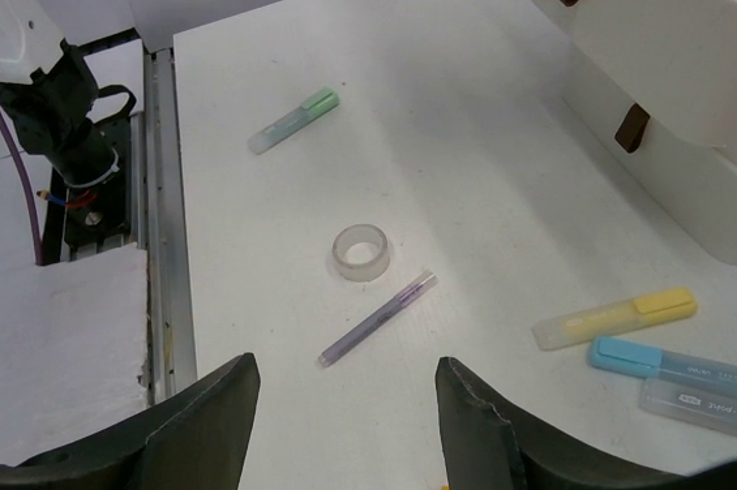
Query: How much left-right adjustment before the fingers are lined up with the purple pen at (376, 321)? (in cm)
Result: right 1.2
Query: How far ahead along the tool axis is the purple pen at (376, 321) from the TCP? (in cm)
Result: 17.9
